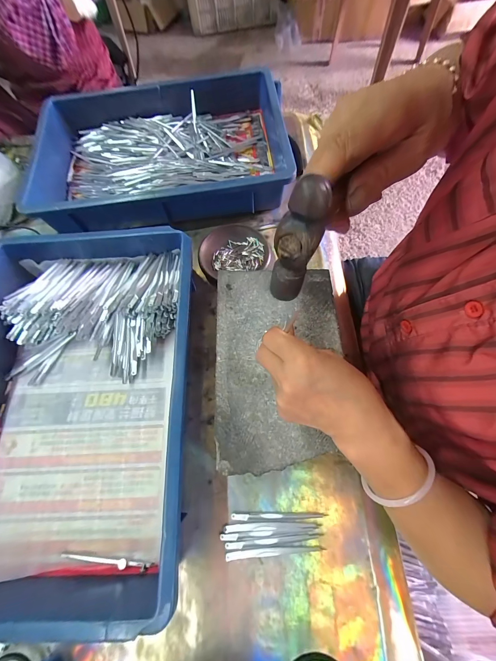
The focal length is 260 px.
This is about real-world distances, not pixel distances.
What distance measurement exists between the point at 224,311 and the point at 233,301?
0.72 inches

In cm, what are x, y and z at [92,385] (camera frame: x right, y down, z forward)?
(-21.6, 7.7, 35.7)

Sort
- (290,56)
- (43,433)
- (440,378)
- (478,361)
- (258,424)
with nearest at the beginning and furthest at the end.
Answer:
(478,361)
(440,378)
(258,424)
(43,433)
(290,56)

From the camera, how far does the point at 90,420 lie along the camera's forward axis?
0.342 metres

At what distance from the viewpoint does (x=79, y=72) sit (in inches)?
26.51

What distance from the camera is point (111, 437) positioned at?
332 millimetres

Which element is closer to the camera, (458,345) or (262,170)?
(458,345)

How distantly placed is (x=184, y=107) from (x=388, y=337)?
627 mm

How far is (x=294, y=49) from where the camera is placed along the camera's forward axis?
61.72 inches

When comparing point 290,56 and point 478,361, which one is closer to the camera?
point 478,361

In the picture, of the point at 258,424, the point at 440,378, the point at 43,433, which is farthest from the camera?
the point at 43,433

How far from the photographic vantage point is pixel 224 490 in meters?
0.308

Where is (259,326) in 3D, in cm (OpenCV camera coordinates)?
(1.5, -0.5, 32.0)

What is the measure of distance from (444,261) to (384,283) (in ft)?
0.312

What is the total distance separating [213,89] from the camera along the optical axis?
0.511 metres

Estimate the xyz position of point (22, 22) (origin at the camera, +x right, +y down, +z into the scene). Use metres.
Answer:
(-0.417, -0.570, 0.475)

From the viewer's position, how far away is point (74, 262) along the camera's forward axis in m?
0.401

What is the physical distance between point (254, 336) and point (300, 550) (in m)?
0.241

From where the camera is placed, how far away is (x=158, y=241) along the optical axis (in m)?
0.377

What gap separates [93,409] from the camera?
1.137 feet

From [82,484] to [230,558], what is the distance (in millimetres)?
196

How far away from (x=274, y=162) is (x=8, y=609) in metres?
0.689

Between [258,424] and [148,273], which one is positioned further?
[148,273]
